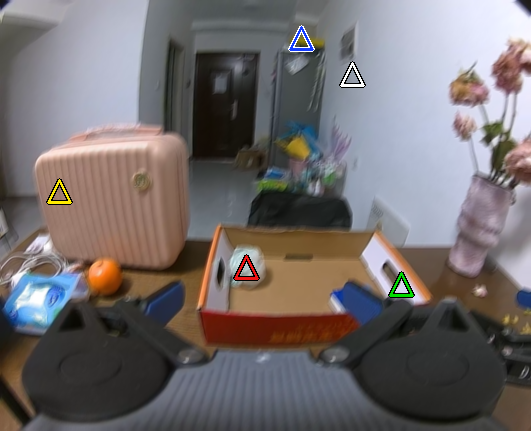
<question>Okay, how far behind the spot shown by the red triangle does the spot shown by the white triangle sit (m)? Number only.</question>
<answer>1.283</answer>
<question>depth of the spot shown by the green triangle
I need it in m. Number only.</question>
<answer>0.367</answer>
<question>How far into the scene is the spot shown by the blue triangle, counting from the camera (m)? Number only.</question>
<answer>2.383</answer>
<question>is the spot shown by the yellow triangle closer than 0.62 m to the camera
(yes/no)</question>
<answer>Yes.</answer>
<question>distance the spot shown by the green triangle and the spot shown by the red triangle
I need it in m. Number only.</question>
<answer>0.265</answer>
